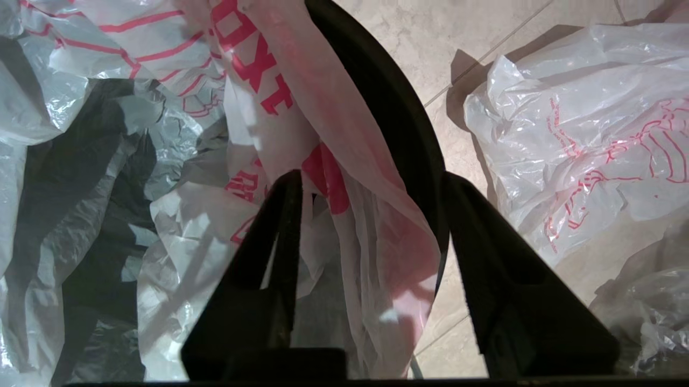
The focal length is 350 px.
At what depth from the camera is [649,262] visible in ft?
1.795

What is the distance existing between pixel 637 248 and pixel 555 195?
11.44 inches

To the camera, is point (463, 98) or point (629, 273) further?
point (629, 273)

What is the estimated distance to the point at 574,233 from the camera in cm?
41.7

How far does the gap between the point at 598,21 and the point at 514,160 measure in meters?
0.244

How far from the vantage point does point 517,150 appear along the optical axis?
0.364 metres

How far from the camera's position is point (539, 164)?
0.375 metres

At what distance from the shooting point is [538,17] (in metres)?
0.429

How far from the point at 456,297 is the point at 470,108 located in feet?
0.938

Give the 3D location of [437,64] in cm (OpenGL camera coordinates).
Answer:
(11.1, 15.9, -42.2)

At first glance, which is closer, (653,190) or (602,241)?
(653,190)

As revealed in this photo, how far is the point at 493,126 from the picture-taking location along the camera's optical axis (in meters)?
0.358

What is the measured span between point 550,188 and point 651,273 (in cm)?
29.0

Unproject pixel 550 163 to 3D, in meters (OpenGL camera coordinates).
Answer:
(0.221, 0.035, -0.374)

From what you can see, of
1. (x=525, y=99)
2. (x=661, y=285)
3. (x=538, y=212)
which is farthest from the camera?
(x=661, y=285)

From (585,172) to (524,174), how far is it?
63 mm

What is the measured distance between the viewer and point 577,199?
1.301ft

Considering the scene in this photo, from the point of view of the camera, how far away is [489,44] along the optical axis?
0.427 meters

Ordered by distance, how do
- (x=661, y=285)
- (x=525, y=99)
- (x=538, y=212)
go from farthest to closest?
(x=661, y=285) > (x=538, y=212) > (x=525, y=99)

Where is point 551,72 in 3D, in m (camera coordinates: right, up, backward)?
(0.207, 0.124, -0.349)

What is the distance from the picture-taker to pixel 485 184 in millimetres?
466

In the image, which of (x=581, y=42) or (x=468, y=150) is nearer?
(x=581, y=42)

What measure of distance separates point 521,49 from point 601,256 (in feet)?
1.141
